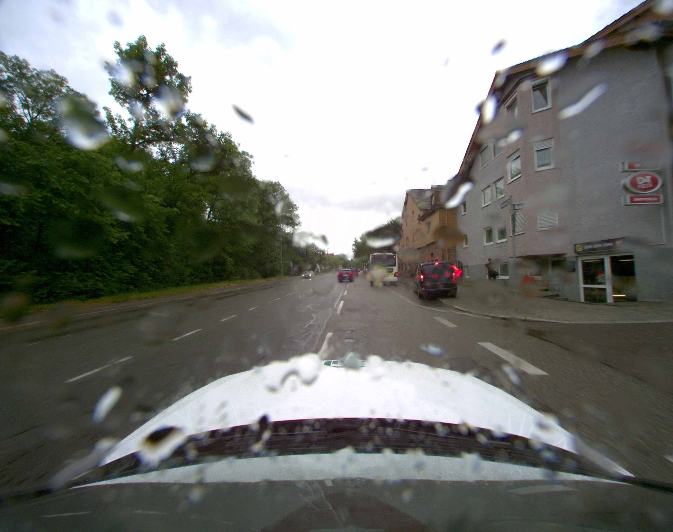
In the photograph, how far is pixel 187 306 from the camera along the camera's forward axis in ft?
37.5

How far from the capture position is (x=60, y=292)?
12027mm

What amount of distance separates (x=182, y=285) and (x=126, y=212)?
8.22 metres

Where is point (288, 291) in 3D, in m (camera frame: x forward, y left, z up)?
(16.63, 3.50, -1.79)

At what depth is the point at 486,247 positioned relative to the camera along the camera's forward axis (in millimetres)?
17761

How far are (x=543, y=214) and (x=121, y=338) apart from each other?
52.5 ft

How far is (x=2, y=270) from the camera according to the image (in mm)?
10360

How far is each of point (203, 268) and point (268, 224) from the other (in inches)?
425

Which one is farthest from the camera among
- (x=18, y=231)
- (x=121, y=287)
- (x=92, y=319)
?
(x=121, y=287)

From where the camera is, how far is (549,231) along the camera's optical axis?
37.6 feet

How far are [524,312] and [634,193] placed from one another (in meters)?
5.07

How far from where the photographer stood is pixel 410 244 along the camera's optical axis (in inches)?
1332

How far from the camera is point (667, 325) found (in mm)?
5772

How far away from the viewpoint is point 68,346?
530 centimetres

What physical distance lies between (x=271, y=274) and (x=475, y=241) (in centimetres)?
3459

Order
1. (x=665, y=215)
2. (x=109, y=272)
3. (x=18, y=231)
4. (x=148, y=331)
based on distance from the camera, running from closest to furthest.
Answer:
1. (x=148, y=331)
2. (x=665, y=215)
3. (x=18, y=231)
4. (x=109, y=272)

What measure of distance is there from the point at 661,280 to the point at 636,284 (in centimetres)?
69

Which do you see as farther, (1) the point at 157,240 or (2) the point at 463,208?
(2) the point at 463,208

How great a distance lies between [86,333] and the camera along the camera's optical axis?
6.62 meters

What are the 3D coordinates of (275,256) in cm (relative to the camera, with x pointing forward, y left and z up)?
(4619, 1197, 149)

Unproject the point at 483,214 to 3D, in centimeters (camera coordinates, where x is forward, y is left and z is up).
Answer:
(1805, -1021, 356)

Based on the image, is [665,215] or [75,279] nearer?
[665,215]

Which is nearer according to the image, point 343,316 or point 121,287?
point 343,316
